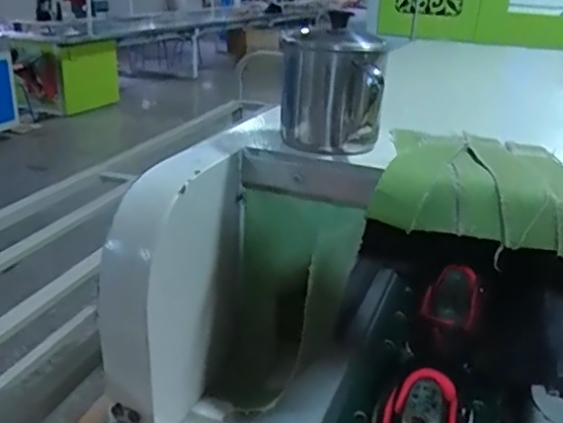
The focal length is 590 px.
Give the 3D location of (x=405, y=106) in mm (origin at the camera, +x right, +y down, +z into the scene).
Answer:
(336, -285, 1591)

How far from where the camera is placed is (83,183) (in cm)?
88.6

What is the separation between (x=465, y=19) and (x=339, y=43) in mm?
1433

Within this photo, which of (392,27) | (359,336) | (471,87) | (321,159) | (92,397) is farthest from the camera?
(392,27)

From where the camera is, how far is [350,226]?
467 millimetres

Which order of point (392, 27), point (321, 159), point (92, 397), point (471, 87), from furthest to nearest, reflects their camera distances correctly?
point (392, 27) → point (471, 87) → point (92, 397) → point (321, 159)

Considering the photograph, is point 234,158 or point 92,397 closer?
point 234,158

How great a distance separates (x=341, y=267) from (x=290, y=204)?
67mm

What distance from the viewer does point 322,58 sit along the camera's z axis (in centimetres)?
47.4

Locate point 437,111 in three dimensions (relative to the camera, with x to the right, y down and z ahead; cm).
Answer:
(43.4, -28.0, 163.8)

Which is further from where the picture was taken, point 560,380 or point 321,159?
point 560,380

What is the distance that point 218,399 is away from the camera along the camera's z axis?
51.0 centimetres

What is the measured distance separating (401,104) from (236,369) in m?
1.20

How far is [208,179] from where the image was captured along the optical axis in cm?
44.3

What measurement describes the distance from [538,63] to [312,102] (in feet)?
4.36

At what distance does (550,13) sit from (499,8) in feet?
0.47

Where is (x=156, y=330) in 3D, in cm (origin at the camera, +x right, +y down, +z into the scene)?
(-8.8, 8.4, 41.3)

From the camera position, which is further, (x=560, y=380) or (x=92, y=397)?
(x=92, y=397)

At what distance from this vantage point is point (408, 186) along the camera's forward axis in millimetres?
428

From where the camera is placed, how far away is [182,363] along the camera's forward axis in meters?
0.46

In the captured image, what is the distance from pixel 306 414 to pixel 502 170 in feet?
0.82

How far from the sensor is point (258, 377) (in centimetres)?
51.8

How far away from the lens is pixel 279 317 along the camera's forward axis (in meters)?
0.52
